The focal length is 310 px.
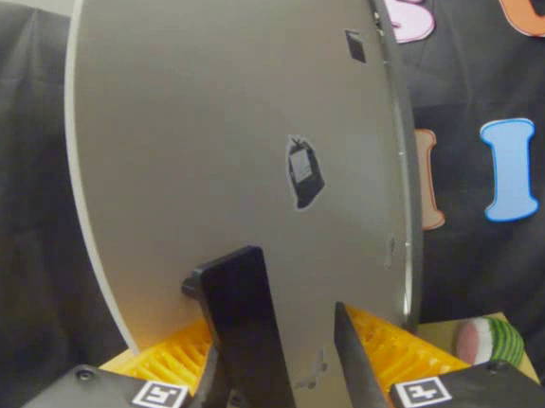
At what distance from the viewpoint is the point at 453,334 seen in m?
0.663

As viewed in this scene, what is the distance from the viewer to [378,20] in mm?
330

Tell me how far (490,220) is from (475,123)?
30.8 cm

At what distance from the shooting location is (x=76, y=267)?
0.822 meters

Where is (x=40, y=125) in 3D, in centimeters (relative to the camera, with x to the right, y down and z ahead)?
(-70.6, -25.2, 71.3)

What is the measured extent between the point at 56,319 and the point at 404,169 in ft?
3.425

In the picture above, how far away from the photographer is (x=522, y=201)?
2.081ft

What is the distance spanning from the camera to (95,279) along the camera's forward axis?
87.2 centimetres

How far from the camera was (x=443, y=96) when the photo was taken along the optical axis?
69.2 centimetres

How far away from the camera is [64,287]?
0.781 m

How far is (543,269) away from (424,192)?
0.479 m

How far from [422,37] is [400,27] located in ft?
0.241

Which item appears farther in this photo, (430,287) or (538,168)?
(430,287)

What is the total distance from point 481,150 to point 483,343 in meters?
0.556

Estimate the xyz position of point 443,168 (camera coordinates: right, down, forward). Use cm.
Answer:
(46.4, -10.7, 75.1)

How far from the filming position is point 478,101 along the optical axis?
641 mm

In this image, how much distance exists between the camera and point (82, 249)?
84.8cm

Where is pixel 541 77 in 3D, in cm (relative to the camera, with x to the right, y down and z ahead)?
(69.7, -36.7, 50.8)

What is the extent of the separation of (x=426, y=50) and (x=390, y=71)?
0.518 m

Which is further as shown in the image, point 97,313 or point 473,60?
point 97,313
